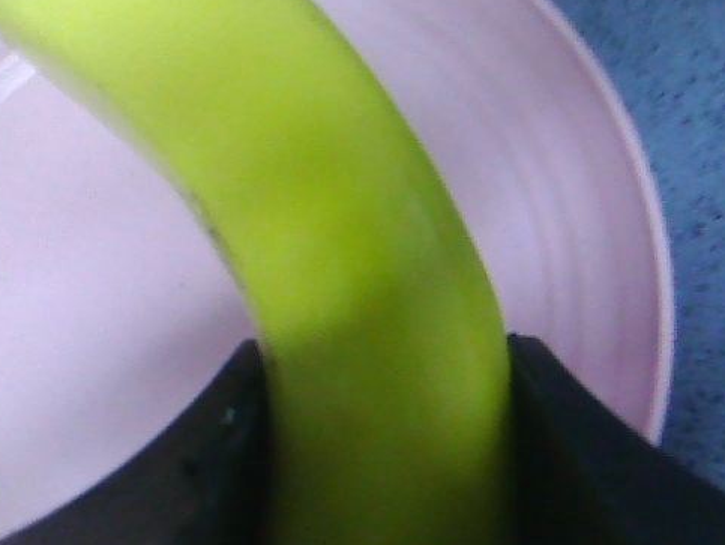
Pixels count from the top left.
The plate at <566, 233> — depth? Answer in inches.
6.8 in.
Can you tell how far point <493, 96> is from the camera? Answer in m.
0.180 m.
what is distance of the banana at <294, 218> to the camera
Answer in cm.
9.1 cm.
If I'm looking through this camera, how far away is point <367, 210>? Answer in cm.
9.1 cm.
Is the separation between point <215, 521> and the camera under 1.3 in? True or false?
False.
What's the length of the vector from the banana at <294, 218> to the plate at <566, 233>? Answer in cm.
10.0 cm.
